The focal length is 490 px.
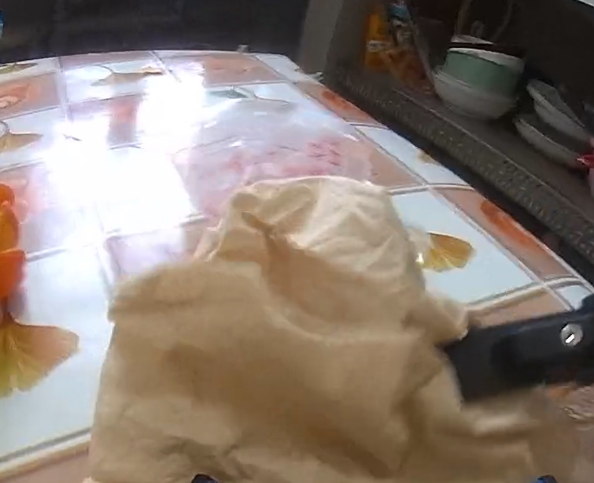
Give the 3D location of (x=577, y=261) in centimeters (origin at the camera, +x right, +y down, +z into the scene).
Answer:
(43.2, 1.2, 66.7)

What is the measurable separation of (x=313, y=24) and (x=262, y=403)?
43.75 inches

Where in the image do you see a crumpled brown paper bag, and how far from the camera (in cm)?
(305, 385), 10.7 cm

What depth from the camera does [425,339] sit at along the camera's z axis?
11.8 cm

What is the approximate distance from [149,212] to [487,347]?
6.50 inches

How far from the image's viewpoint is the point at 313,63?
3.573 ft

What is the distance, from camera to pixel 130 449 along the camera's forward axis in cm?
10.6

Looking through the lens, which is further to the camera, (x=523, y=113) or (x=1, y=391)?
(x=523, y=113)

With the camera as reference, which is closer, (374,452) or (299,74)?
(374,452)

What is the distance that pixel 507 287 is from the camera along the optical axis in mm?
219

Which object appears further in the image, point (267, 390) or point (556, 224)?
point (556, 224)

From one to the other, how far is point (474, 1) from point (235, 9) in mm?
677

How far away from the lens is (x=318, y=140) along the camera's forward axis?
0.33 metres

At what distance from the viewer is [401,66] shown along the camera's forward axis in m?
0.98

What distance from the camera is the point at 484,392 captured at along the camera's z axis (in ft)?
0.40

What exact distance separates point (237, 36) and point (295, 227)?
1.44 m

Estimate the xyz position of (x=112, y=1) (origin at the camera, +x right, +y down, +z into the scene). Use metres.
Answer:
(-0.530, -0.702, 1.190)

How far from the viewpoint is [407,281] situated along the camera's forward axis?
120mm
